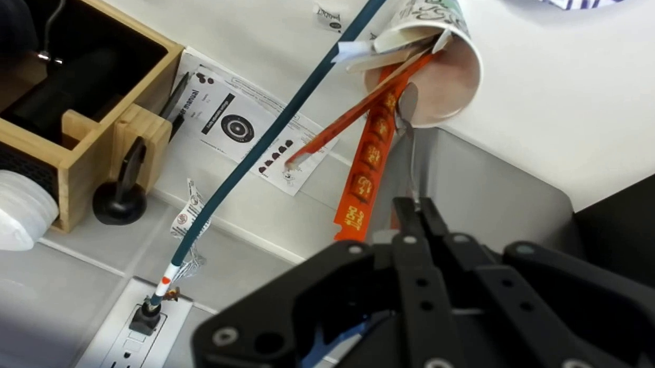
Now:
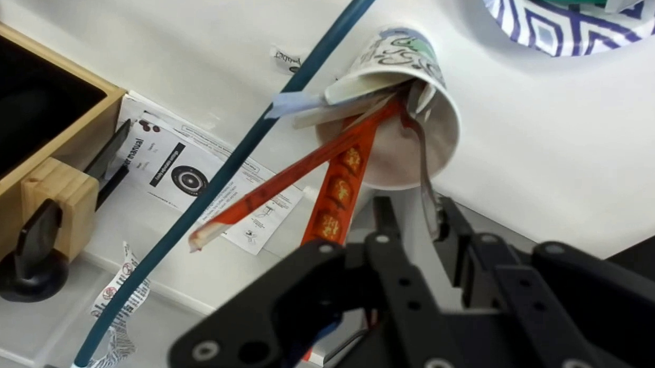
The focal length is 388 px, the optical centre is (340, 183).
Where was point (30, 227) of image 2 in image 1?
[129, 158]
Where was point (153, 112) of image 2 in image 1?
[207, 65]
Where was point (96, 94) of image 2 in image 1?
[158, 50]
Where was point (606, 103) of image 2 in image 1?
[611, 52]
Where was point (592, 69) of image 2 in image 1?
[599, 21]
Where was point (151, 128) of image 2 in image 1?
[206, 80]
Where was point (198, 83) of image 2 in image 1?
[248, 38]
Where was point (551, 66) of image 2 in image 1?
[562, 18]
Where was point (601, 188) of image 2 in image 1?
[604, 131]
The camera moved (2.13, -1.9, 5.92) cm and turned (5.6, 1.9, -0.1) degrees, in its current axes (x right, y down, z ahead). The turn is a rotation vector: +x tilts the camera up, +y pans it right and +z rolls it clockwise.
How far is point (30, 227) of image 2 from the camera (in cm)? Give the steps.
Match in image 1: (129, 158)
Lens distortion: small
With the camera's turn undone = (129, 158) rotated by (-5.6, -1.9, 0.1) degrees = (112, 195)
Parallax in x = 112 - 30 = 82 px
Pixels from centre = 112 - 340 = -228 px
Depth = (focal length * move right - pixels from centre * move ahead) / parallax = (388 * 2.13 - (-228) * 5.92) / 82 = (826.44 - (-1349.76)) / 82 = 2176.2 / 82 = 26.5 cm
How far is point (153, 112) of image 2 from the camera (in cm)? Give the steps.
Match in image 1: (207, 65)
Lens distortion: small
With the camera's turn undone = (207, 65) rotated by (-5.6, -1.9, 0.1) degrees = (196, 104)
Parallax in x = 196 - 153 = 43 px
Pixels from centre = 196 - 340 = -144 px
Depth = (focal length * move right - pixels from centre * move ahead) / parallax = (388 * 2.13 - (-144) * 5.92) / 43 = (826.44 - (-852.48)) / 43 = 1678.92 / 43 = 39.0 cm
